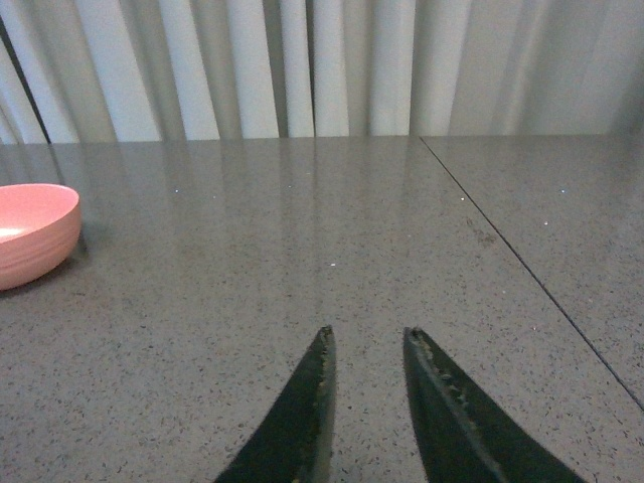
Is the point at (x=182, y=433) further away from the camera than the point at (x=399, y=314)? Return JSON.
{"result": false}
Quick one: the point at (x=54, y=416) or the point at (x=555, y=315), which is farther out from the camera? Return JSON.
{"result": "point at (x=555, y=315)"}
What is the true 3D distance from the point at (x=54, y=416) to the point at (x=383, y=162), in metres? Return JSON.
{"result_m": 0.495}
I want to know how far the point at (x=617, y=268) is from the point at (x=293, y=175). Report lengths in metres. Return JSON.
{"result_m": 0.378}
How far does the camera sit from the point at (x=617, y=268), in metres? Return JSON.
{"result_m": 0.351}
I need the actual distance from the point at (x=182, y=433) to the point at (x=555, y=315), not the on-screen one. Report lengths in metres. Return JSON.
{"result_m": 0.266}
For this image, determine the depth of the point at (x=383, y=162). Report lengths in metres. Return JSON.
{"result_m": 0.595}
